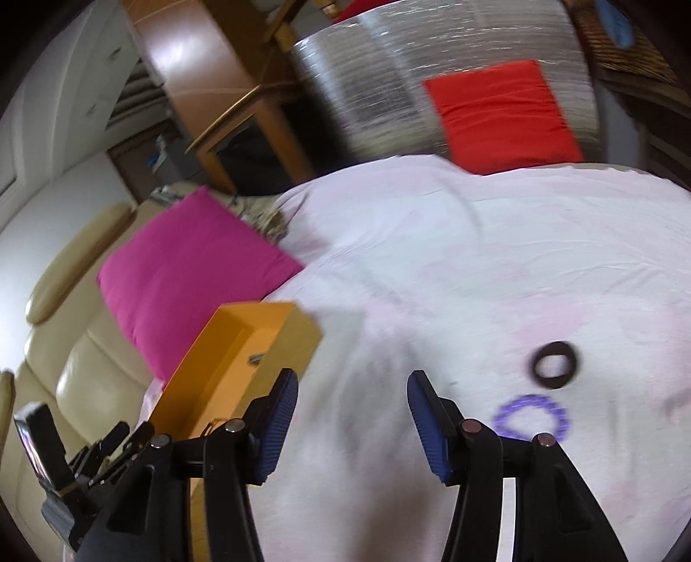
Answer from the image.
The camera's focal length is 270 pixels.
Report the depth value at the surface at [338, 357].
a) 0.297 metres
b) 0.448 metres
a
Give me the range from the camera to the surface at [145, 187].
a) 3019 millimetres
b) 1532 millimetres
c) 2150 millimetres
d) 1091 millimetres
a
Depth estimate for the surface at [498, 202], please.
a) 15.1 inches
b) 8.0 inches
a
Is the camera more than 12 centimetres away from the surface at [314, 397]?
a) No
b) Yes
b
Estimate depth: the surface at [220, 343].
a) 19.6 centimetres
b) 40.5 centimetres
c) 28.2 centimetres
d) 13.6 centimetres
b
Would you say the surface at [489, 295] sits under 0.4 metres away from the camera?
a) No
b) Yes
b
